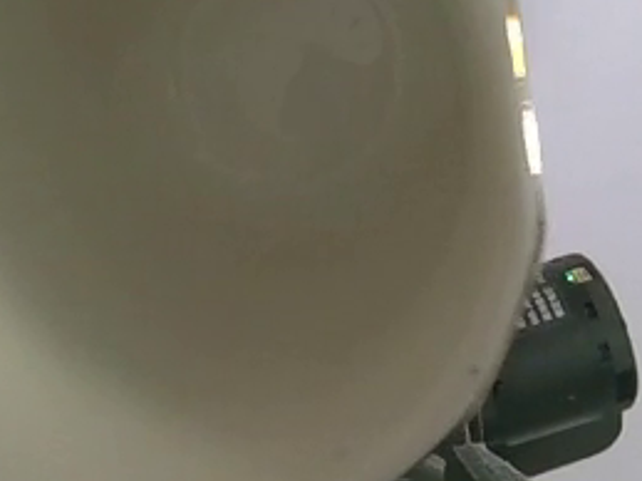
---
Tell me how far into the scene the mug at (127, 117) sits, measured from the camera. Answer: 12.2 centimeters
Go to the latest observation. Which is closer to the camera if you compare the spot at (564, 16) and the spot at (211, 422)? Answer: The spot at (211, 422)
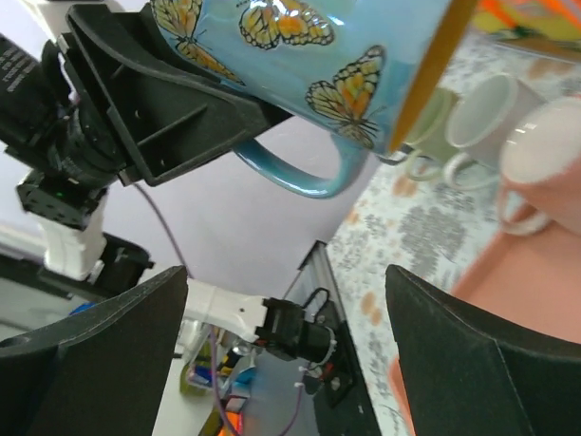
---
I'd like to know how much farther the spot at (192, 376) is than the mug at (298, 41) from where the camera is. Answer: 85.9 centimeters
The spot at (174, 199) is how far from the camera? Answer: 82.9 centimeters
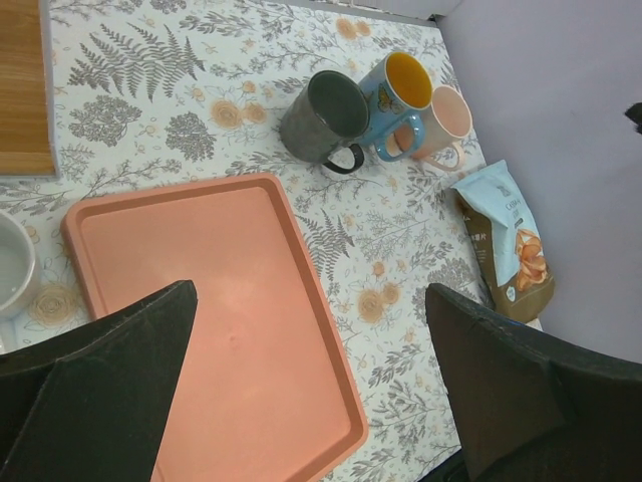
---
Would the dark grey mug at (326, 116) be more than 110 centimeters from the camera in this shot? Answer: No
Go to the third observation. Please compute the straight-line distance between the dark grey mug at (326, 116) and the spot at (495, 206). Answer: 33.4 centimeters
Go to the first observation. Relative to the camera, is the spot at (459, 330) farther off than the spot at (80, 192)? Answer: No
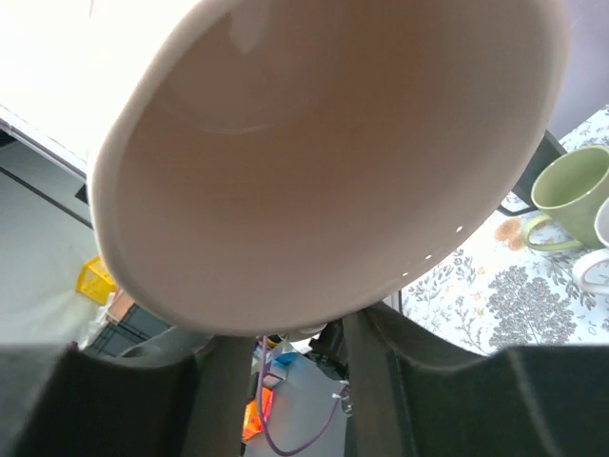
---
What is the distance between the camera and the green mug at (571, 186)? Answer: 43.9 centimeters
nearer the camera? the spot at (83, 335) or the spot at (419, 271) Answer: The spot at (419, 271)
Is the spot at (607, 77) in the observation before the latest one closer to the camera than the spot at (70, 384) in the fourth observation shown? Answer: No
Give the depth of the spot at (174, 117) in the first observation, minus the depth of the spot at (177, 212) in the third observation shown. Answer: -29.5 centimeters
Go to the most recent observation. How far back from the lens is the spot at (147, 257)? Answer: 7.7 centimeters
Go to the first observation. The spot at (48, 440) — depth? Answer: 10.5 centimeters
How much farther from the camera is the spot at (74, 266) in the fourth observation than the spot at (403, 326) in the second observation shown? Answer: 271.5 centimeters
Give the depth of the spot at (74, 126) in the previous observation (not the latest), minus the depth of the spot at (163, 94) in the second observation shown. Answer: 20.3 centimeters
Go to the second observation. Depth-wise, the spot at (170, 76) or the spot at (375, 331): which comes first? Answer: The spot at (170, 76)
